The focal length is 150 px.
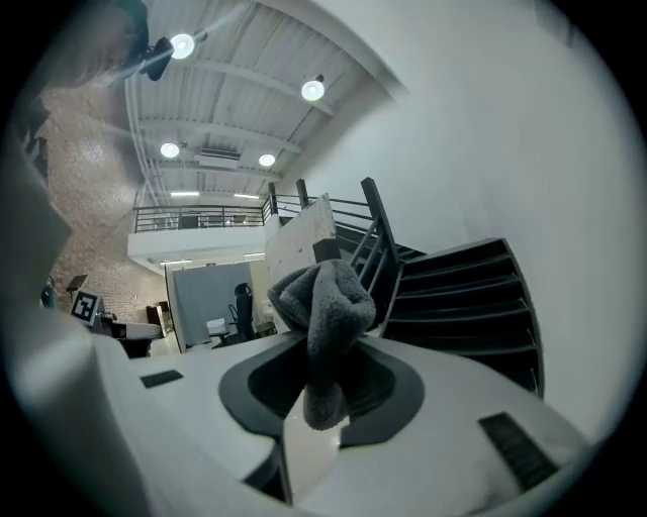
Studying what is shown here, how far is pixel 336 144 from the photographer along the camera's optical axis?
144.81 inches

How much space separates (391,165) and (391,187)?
475mm

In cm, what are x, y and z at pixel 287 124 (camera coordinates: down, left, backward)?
(-393.5, 116.0, -379.9)

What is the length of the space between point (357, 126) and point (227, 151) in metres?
4.121

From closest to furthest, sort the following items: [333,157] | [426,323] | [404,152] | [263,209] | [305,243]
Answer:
[426,323] → [305,243] → [404,152] → [333,157] → [263,209]

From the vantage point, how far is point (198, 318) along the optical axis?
267.2 cm

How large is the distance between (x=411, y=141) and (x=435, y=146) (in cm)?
47.9

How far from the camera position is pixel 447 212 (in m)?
2.129

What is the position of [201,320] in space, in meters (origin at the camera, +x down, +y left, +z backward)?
(1.520, 2.764, -2.693)

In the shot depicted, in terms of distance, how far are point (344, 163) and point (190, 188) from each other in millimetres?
6050

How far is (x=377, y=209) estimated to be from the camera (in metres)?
1.895

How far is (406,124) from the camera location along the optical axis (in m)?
2.306

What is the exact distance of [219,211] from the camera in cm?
420.2

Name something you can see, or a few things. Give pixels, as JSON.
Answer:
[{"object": "cloth", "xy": [321, 308]}]

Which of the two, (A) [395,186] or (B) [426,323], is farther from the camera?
(A) [395,186]

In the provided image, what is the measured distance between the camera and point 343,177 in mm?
3616

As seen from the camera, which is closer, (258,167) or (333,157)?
(333,157)

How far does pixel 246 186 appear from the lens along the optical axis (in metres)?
5.728
